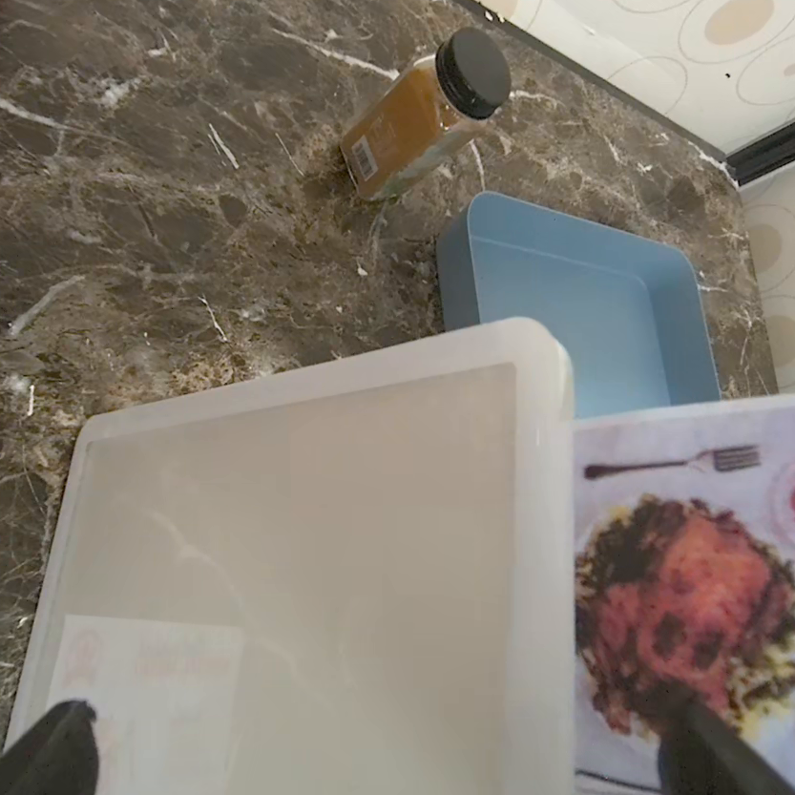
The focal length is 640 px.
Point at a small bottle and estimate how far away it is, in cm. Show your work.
Position in the image: (449, 91)
Edge pixels: (350, 171), (502, 55)
Span in pixels = √((502 - 350)² + (171 - 55)²) = 191 px
Actual span ≈ 10.7 cm
Distance from the camera = focal length · actual span / span in pixels = 640 · 10.7 / 191 = 35.9 cm
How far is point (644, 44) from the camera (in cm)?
63.0
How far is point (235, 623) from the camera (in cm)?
18.3
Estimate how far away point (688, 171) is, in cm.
68.1
